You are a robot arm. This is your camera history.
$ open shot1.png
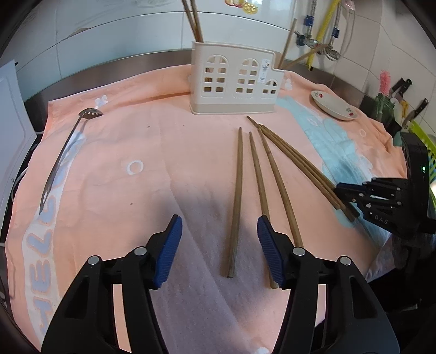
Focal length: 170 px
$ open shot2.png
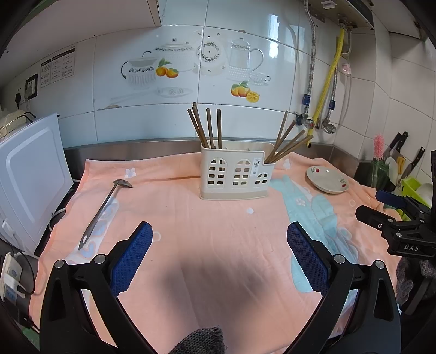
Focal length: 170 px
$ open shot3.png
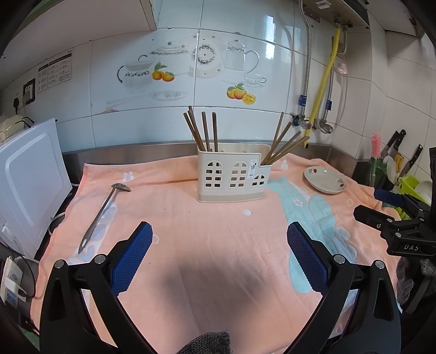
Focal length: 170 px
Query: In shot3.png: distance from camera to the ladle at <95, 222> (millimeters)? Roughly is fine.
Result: 303 mm
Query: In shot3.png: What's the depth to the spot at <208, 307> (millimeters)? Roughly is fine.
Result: 204 mm
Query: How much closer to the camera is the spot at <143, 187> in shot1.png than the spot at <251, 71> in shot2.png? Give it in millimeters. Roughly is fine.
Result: 256 mm
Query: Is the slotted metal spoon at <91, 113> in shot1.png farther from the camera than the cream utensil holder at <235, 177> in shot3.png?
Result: no
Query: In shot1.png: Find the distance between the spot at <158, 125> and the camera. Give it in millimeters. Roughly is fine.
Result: 275 mm
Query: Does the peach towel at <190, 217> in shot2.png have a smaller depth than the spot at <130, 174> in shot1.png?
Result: no
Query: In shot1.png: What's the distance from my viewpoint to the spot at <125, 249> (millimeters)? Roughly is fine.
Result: 136 mm
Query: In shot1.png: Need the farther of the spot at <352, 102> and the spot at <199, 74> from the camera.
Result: the spot at <352, 102>
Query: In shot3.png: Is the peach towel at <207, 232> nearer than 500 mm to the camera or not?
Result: yes
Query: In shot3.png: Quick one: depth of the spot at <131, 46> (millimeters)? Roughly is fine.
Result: 317 mm
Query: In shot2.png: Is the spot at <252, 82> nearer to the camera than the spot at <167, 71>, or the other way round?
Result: the spot at <167, 71>
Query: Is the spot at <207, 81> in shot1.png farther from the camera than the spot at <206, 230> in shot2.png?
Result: no
